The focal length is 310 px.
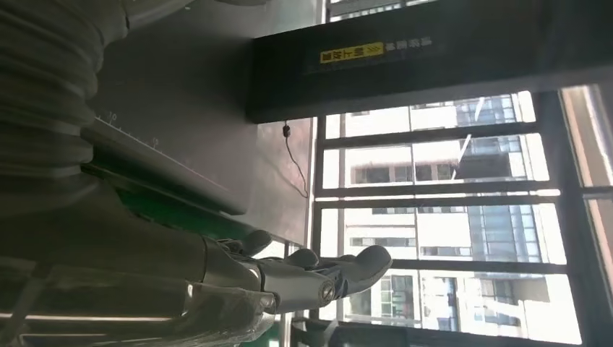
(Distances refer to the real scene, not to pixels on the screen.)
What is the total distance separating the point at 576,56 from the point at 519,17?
76 mm

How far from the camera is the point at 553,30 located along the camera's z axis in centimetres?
34.2

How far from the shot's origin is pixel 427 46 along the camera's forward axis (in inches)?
15.31

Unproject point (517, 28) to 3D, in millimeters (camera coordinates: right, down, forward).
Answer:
(246, -172, 356)

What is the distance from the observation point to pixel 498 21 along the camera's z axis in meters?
0.366

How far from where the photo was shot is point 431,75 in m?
0.378

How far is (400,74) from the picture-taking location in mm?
392

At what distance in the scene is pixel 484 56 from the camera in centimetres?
36.1

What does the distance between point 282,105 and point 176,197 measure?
0.191 metres

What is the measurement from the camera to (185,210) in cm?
38.1

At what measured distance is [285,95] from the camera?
0.443 meters

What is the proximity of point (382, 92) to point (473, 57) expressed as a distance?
0.365 feet

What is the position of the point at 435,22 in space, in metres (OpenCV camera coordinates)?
(0.166, -0.199, 0.394)

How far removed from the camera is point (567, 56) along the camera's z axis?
0.330m

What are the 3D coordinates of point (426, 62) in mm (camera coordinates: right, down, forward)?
(150, -143, 384)
